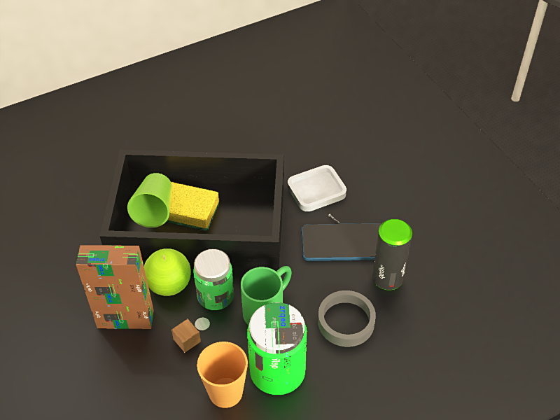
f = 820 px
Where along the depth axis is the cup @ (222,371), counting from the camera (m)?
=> It's about 1.28 m away.
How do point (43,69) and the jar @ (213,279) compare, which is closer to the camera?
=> The jar @ (213,279), by the look of it.
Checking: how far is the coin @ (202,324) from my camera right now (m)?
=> About 1.35 m.
